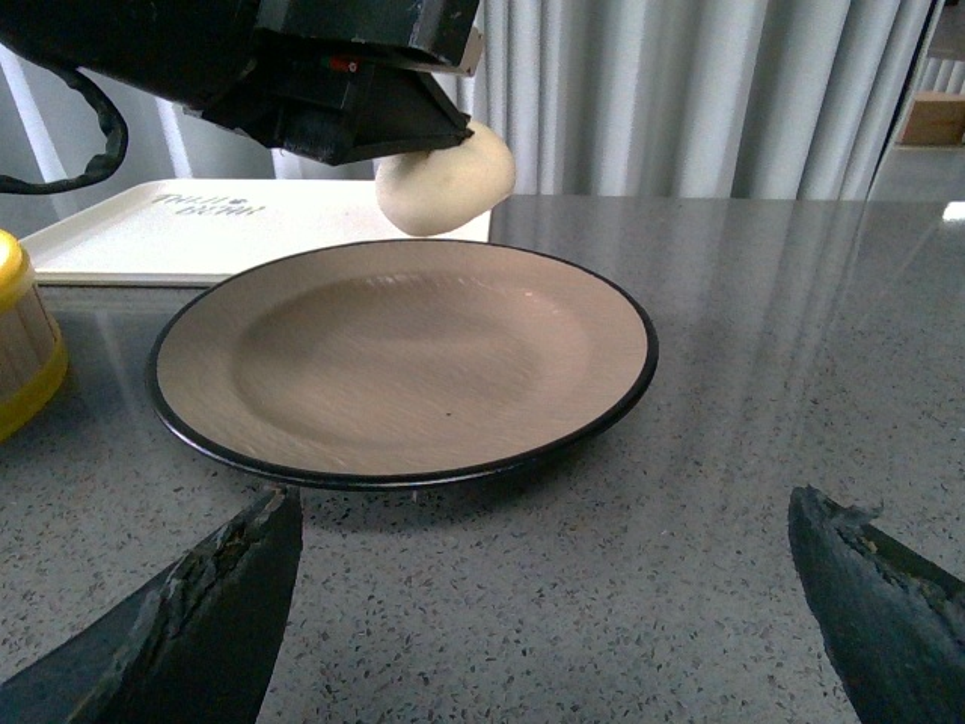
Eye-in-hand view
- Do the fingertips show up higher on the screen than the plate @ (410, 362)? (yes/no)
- No.
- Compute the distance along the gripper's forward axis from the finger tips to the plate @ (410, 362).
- 199 mm ahead.
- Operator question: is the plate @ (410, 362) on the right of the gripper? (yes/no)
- No.
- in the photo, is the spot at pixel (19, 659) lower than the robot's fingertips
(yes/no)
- Yes.
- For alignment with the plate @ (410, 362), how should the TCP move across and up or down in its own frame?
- Move the gripper 46 mm to the left and 85 mm down.
